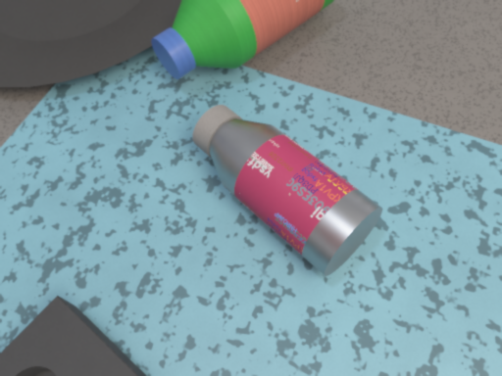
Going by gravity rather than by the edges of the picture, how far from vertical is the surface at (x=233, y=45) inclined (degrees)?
10°.
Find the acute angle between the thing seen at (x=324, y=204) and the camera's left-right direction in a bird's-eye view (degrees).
46°.
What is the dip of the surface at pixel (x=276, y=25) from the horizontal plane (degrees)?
87°.
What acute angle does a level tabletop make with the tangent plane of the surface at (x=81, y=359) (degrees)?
0°.
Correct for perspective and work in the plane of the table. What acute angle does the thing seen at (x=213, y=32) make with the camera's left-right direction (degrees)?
40°.
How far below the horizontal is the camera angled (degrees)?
61°.
